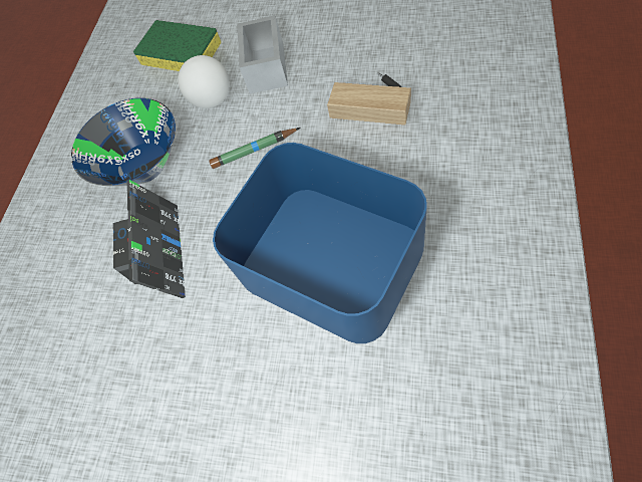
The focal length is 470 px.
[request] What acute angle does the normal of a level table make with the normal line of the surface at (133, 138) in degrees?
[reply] 52
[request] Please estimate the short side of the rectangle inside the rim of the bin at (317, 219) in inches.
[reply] 5.8
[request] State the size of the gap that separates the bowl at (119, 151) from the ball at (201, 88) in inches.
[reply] 1.5
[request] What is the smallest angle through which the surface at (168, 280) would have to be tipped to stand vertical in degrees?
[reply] 21
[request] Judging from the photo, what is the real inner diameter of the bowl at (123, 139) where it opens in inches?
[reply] 5.4
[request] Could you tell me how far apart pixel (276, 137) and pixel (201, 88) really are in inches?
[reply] 4.7
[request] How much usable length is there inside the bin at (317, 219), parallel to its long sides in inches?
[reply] 7.1
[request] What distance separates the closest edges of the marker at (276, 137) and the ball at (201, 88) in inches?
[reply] 3.1
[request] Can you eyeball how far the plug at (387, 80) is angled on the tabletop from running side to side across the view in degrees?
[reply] 52
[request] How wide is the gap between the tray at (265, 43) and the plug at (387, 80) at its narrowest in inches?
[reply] 5.0
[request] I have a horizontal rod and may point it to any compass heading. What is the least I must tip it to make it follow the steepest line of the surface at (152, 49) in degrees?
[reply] 1
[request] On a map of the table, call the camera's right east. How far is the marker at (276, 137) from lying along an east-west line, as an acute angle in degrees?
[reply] 21
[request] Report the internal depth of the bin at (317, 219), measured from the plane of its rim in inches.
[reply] 3.6
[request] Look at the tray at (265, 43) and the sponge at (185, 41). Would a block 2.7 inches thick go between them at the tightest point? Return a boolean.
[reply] False
